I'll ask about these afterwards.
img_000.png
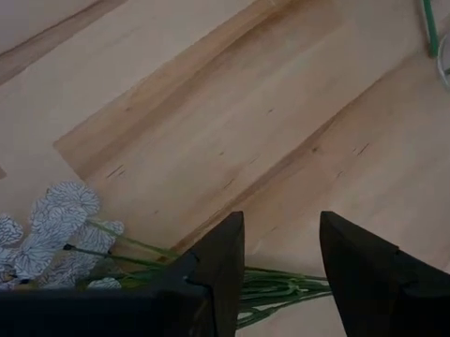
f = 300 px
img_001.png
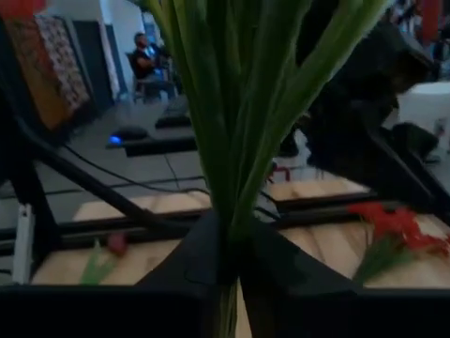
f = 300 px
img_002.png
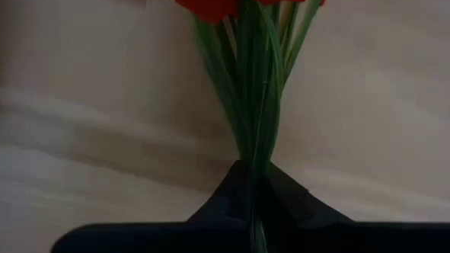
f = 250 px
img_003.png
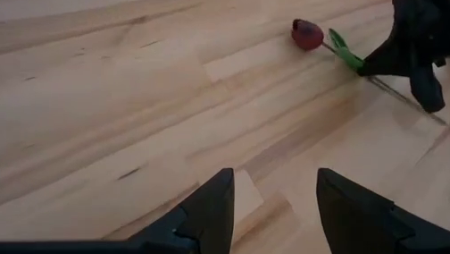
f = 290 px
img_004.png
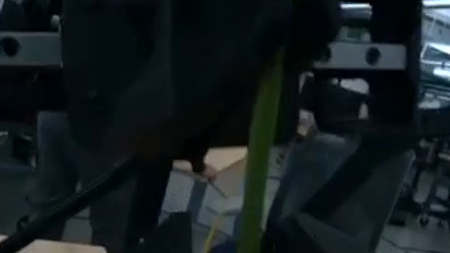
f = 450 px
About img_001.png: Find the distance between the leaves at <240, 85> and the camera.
I'd estimate 9.1 centimeters.

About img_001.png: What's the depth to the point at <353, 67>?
25.7 centimeters, roughly.

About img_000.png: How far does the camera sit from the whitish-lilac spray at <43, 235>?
The camera is 15.8 centimeters from the whitish-lilac spray at <43, 235>.

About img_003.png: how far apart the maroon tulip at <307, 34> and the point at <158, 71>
approx 20.0 centimeters

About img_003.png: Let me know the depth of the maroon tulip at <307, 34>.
Close to 37.2 centimeters.

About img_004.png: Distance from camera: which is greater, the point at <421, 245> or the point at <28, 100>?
The point at <421, 245> is further.

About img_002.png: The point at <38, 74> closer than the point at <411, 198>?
yes

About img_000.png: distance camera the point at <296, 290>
Estimated at 19.0 centimeters.

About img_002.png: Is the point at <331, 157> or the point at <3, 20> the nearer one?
Pretty sure it's the point at <3, 20>.

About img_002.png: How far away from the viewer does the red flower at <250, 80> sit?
That's 10.4 centimeters.

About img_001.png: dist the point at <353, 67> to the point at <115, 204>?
About 43.0 centimeters, straight-line.

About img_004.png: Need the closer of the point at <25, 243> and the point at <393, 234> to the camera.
The point at <25, 243> is the nearer one.

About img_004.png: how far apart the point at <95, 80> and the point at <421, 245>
Roughly 460.9 centimeters.

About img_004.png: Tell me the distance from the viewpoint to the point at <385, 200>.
Roughly 164.6 centimeters.

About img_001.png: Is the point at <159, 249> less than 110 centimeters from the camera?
yes

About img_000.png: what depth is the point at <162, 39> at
I'd say 19.6 centimeters.

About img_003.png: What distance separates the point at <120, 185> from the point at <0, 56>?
About 14.4 centimeters, straight-line.

